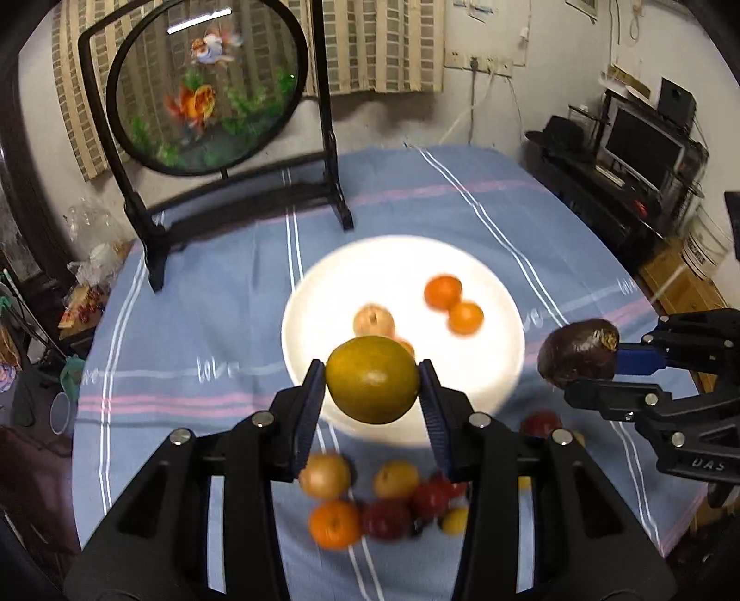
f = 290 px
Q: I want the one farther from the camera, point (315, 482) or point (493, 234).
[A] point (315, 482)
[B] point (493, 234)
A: B
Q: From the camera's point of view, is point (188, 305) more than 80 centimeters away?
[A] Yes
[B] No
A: B
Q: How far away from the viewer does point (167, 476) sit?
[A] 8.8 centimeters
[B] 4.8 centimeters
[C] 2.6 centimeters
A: B
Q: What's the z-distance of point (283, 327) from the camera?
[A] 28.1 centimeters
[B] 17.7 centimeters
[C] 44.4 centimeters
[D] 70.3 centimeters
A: A
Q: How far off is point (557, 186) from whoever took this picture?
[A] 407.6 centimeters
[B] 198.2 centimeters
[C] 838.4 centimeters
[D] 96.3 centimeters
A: D
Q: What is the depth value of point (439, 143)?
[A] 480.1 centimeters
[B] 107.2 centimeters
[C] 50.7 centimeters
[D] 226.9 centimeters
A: B
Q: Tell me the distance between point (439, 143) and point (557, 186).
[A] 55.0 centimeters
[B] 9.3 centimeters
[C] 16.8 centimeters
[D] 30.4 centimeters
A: A
